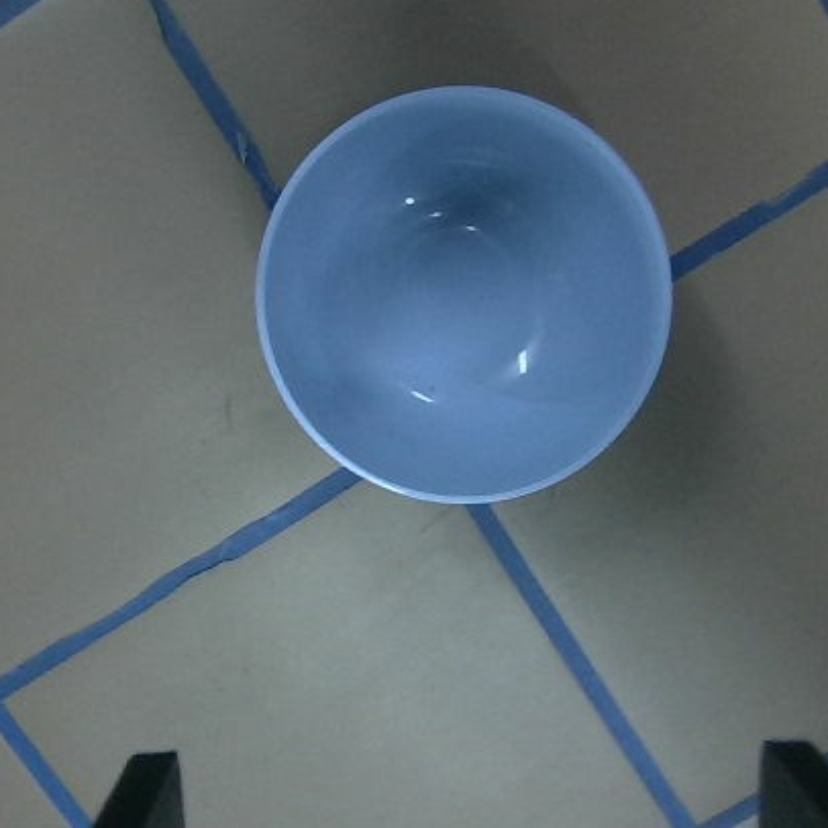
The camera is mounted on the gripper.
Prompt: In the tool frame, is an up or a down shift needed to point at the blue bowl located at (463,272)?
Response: up

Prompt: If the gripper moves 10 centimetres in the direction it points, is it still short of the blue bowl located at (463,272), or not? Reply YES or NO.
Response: YES

